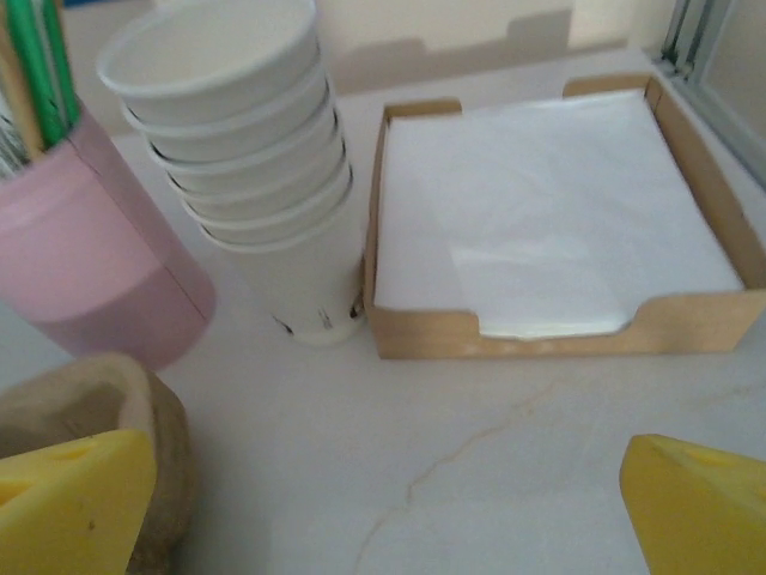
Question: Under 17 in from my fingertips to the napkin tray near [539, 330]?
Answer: Yes.

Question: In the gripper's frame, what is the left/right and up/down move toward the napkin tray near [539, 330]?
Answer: 3.3 in right / 2.5 in down.

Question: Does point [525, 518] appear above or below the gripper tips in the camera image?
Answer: Below.

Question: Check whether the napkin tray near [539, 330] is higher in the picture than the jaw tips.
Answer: Yes.

